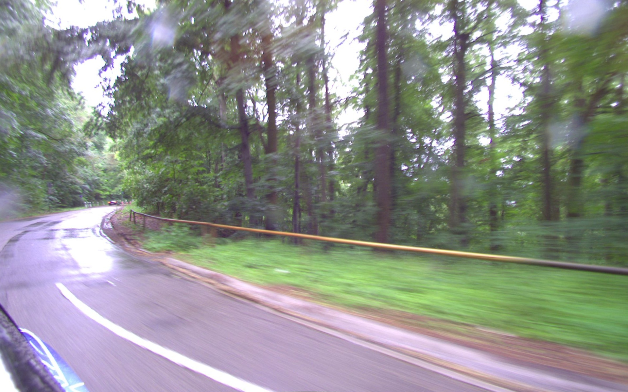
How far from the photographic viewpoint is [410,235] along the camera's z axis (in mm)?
17198

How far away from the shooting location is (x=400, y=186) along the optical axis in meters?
17.7

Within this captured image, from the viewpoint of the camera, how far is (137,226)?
1782cm

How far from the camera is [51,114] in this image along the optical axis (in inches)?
1477

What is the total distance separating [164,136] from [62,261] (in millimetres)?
13892

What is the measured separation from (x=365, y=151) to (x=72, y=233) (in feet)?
56.0

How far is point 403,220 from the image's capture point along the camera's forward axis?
17085 millimetres

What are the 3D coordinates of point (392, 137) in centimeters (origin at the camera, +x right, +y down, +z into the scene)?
(269, -180, 1049)

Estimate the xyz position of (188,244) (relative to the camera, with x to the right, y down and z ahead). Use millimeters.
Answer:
(-4138, 1656, 11204)

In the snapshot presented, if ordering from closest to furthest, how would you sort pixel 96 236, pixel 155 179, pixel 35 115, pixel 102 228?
pixel 96 236 → pixel 102 228 → pixel 155 179 → pixel 35 115

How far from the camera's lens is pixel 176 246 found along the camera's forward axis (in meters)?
11.1

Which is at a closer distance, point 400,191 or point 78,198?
point 400,191

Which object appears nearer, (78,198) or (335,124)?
(335,124)

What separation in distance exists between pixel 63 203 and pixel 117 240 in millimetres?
57613

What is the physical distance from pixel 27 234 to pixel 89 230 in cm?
250

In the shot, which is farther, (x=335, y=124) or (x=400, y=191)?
(x=400, y=191)

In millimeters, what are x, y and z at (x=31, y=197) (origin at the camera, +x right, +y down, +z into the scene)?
(-35957, 378, 42277)

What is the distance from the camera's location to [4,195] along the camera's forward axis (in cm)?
3227

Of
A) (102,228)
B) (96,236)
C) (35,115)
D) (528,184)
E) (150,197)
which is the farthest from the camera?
(35,115)

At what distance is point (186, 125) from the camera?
21.4 metres

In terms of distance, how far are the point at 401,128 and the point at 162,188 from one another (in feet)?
68.6

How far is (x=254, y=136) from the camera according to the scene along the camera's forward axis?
75.4ft

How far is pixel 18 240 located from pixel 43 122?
36499 mm
